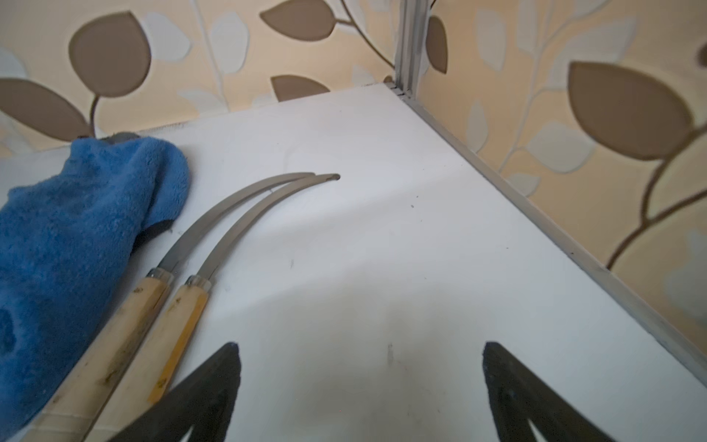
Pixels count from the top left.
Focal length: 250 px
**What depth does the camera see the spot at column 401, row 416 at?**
The camera is 5.9 in from the spot at column 401, row 416.

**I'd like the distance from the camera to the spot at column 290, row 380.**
I'd estimate 6.4 in.

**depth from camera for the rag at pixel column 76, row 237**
I'd say 7.5 in.

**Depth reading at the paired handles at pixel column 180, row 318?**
6.8 in or so.

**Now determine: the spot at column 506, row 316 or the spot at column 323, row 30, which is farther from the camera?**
The spot at column 323, row 30 is farther.

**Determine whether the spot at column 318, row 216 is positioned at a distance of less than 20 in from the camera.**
Yes.

